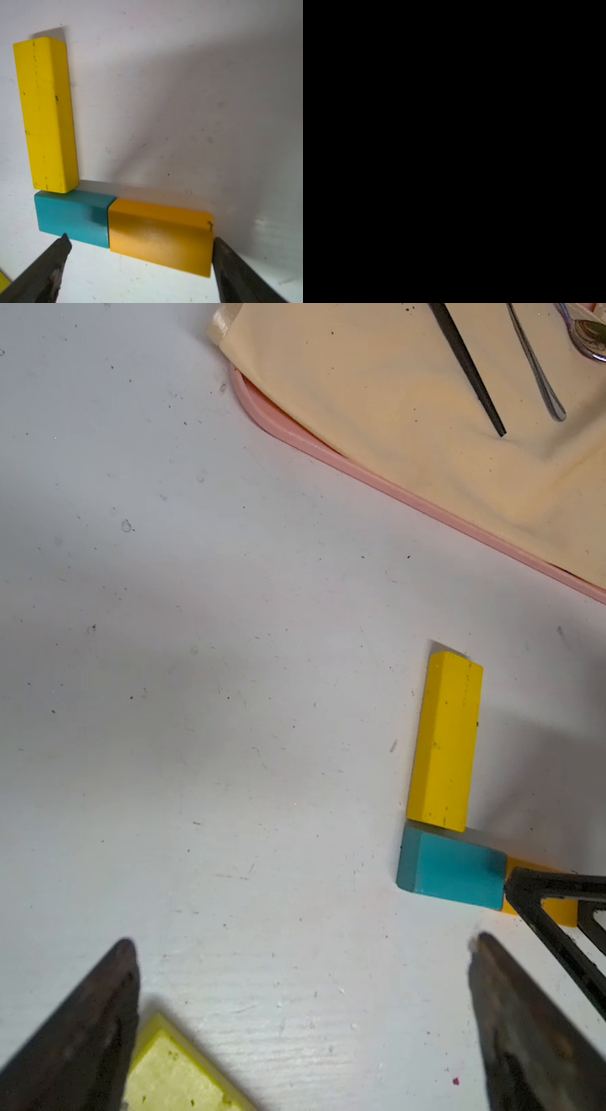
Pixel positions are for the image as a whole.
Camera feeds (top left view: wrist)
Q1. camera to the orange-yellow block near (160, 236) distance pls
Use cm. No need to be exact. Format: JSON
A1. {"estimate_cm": 10}

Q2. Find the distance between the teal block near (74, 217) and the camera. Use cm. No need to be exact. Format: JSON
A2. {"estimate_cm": 11}

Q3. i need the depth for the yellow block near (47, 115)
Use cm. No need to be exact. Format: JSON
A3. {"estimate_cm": 10}

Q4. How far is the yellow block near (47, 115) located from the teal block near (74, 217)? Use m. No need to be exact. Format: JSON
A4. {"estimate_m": 0.06}

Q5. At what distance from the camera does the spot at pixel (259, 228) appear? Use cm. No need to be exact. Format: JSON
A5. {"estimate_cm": 10}

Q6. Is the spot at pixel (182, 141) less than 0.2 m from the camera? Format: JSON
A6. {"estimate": true}

